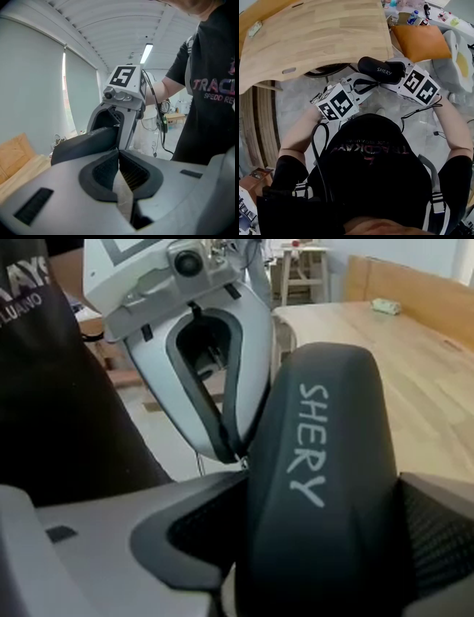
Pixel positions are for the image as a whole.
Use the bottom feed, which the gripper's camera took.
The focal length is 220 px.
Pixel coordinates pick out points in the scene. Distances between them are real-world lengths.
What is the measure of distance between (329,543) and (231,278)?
0.159 metres

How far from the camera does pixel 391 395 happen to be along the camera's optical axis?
50.3cm

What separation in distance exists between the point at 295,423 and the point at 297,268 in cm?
285.5

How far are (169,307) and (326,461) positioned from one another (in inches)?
5.33

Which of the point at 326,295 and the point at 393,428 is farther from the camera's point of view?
the point at 326,295

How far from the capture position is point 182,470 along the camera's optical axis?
1.445 meters

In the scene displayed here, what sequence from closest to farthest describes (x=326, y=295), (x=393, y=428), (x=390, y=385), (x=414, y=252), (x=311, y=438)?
(x=311, y=438), (x=393, y=428), (x=390, y=385), (x=414, y=252), (x=326, y=295)

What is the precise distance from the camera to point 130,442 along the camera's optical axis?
27.3 cm

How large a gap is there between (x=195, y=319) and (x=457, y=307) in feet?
3.674

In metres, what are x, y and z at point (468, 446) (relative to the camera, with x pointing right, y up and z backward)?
(0.513, -0.086, -0.332)

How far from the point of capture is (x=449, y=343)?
23.45 inches

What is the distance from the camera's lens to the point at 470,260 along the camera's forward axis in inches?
16.06

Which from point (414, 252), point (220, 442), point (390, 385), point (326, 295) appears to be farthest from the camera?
point (326, 295)

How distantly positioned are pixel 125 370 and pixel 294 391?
7.529 ft

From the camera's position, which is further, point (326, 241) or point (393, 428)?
point (326, 241)

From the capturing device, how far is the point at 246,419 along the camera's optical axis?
0.109 meters

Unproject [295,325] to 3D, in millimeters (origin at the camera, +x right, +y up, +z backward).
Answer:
(254, 479, -926)

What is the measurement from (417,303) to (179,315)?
4.239ft

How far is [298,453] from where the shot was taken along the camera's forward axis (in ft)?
0.278

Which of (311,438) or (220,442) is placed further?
(220,442)

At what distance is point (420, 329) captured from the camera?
0.722 meters

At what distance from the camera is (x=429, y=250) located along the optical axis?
0.569 m

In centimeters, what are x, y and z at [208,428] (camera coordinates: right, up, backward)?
(-1.4, 0.0, -11.4)
